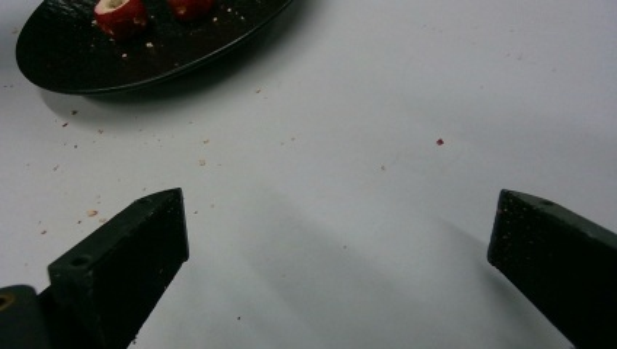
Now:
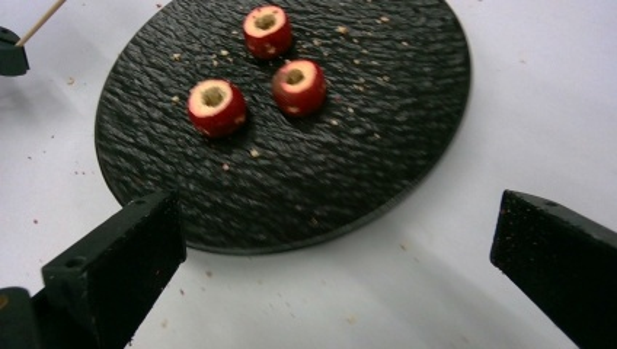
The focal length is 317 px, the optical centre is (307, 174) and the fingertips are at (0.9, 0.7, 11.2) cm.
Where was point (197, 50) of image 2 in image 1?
out of view
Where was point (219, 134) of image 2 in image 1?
[122, 35]
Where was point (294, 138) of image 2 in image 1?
[183, 33]
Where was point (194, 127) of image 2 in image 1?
[100, 28]
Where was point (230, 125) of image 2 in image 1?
[131, 26]
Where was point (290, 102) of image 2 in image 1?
[179, 3]
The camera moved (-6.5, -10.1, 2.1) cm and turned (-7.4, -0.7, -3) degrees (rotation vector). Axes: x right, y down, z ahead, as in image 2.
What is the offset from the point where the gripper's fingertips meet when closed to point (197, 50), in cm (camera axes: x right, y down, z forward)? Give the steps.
Match in image 1: out of view, so can't triangulate
Depth ≈ 20.9 cm
Right of the camera = (x − centre x) × depth / focal length = (197 − 307) × 20.9 / 317 = -7.3 cm
Down from the camera = (y − centre y) × depth / focal length = (50 − 174) × 20.9 / 317 = -8.2 cm
Offset = (right, down, depth) − fingertips = (-7.3, -8.2, 20.9) − (0.9, 0.7, 11.2) = (-8.2, -8.9, 9.7) cm
Between the fingers? no
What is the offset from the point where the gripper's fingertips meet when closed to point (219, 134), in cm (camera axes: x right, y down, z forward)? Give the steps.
Match in image 1: (122, 35)
Lens distortion: small
Corrected for the turn = (122, 35) rotated by (7.4, 0.7, 3) degrees = (123, -26)
Shift in y = -26 − 134 = -160 px
Pixels from centre = -26 − 174 = -200 px
Depth = (focal length × move down − pixels from centre × move ahead) / shift = (317 × (-10.1) − (-200) × 2.1) / (-160) = (-3201.7 − (-420)) / (-160) = -2781.7 / (-160) = 17.4 cm
Right of the camera = (x − centre x) × depth / focal length = (219 − 307) × 17.4 / 317 = -4.8 cm
Down from the camera = (y − centre y) × depth / focal length = (134 − 174) × 17.4 / 317 = -2.2 cm
Offset = (right, down, depth) − fingertips = (-4.8, -2.2, 17.4) − (0.9, 0.7, 11.2) = (-5.7, -2.9, 6.2) cm
Between the fingers? no
